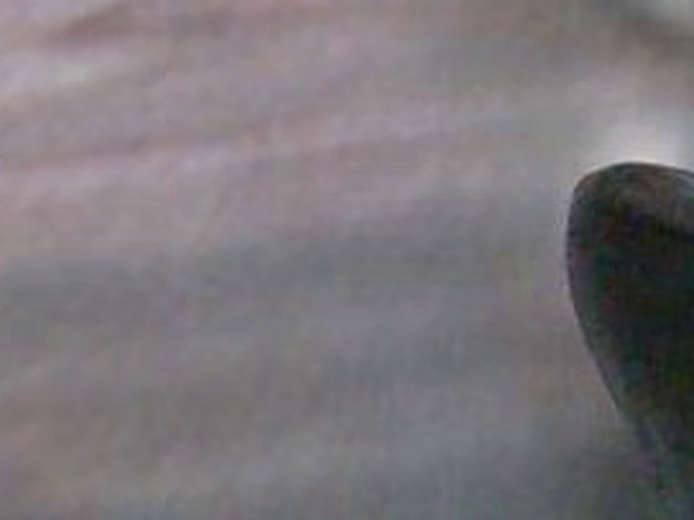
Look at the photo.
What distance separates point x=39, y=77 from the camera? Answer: Somewhere near 15.7 centimetres.
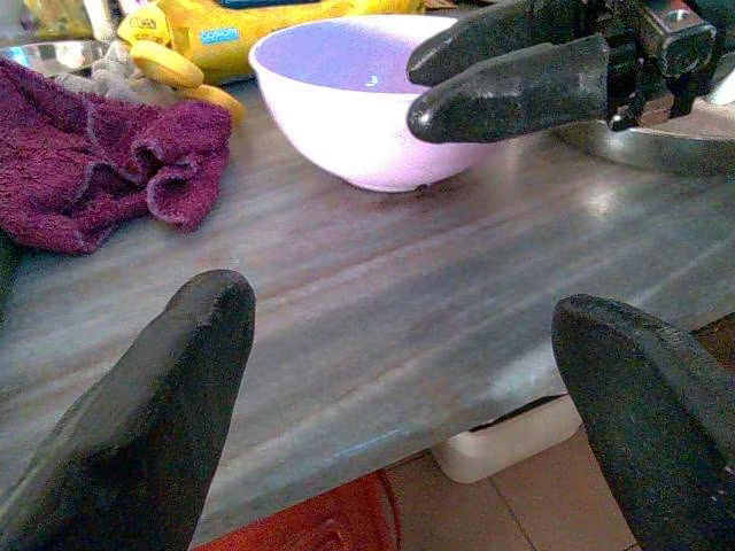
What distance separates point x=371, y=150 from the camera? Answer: Somewhere near 20.3 centimetres.
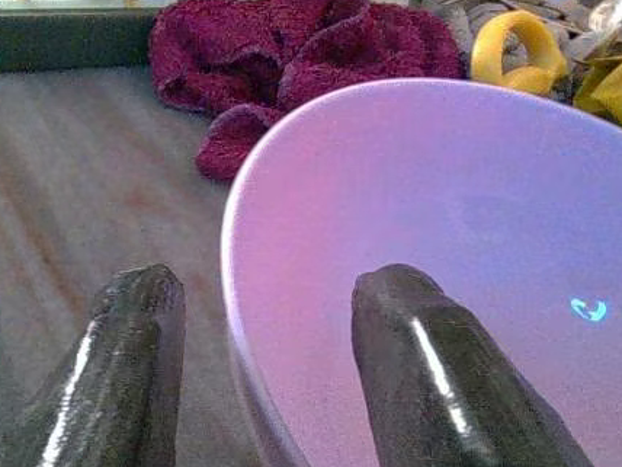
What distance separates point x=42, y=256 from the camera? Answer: Somewhere near 15.5 centimetres.
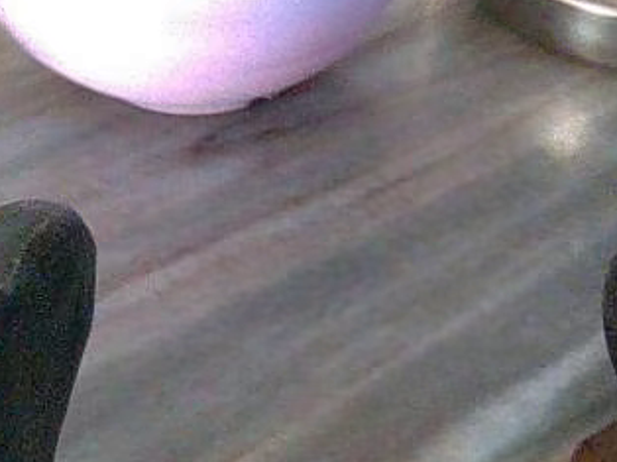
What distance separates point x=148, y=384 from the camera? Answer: Somewhere near 15.9 centimetres.
